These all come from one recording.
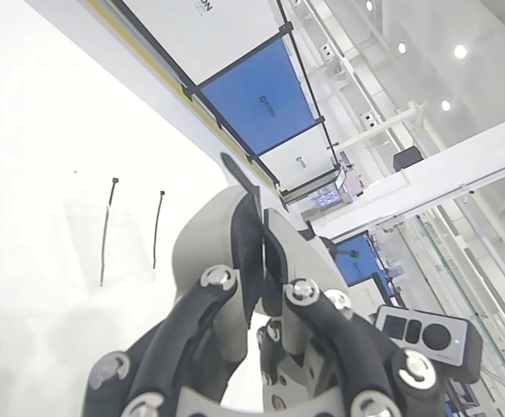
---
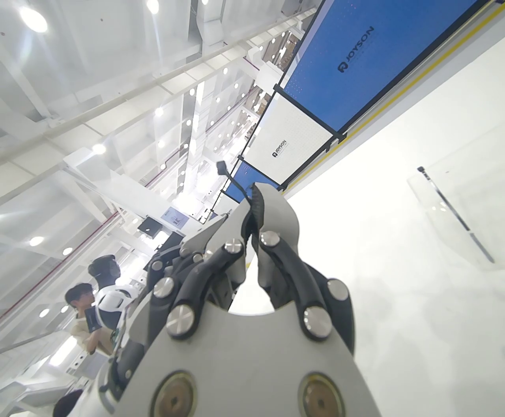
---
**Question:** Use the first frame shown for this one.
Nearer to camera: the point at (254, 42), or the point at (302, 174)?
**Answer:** The point at (254, 42).

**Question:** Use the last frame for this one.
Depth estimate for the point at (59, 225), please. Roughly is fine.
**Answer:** The depth is 3.9 m.

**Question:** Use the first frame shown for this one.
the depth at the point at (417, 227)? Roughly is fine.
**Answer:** Approximately 4.4 m.

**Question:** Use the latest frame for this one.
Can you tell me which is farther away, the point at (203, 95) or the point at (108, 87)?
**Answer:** It's the point at (203, 95).

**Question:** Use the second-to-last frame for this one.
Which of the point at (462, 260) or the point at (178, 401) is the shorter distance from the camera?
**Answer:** The point at (178, 401) is closer.

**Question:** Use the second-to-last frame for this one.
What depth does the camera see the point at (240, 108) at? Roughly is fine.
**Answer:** It's roughly 2.1 m from the lens.

